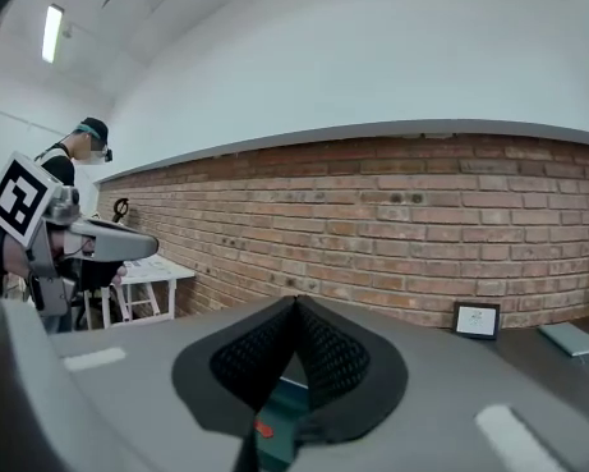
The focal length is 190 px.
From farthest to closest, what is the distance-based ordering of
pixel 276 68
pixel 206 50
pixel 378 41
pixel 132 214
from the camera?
pixel 132 214 → pixel 206 50 → pixel 276 68 → pixel 378 41

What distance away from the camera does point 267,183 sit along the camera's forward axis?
831 mm

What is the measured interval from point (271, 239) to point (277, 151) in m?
0.40

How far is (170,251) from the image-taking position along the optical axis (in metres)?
1.18

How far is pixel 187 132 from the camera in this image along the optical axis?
94.0 centimetres

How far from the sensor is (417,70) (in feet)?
1.37

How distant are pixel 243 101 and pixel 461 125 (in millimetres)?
885

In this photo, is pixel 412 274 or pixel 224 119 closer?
pixel 412 274

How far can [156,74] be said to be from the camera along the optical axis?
54.09 inches

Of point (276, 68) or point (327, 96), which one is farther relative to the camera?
point (276, 68)

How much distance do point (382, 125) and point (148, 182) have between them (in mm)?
1796

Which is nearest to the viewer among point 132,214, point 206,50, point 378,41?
point 378,41

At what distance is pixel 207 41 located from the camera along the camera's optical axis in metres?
0.96

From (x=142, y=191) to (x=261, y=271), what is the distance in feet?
4.85

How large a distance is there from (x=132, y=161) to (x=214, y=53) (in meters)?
1.19

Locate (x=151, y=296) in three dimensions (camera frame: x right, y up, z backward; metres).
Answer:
(-0.739, -0.337, -0.878)

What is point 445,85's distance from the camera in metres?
0.39

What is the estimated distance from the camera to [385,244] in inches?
24.50

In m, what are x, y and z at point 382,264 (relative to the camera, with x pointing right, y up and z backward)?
(0.298, -0.102, -0.628)

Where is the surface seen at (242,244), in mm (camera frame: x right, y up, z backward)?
(-245, -45, -894)

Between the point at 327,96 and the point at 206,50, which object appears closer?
the point at 327,96

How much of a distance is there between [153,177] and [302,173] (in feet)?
4.49

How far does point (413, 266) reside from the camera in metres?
0.58
